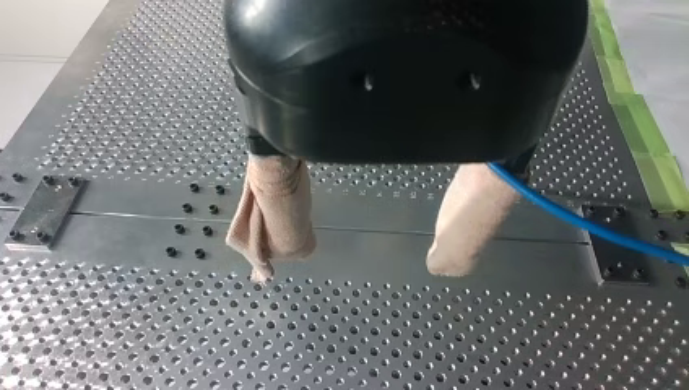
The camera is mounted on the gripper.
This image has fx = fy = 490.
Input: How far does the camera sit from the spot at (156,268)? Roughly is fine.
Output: 0.51 m
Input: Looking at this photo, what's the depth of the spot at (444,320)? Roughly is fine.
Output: 0.48 m
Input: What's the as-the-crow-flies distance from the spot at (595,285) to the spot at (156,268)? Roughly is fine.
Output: 0.45 m
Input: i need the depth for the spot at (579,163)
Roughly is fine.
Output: 0.61 m
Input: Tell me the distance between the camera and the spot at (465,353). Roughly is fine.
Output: 0.46 m
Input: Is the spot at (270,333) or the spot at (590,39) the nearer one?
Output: The spot at (270,333)
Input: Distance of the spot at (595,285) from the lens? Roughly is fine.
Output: 0.50 m
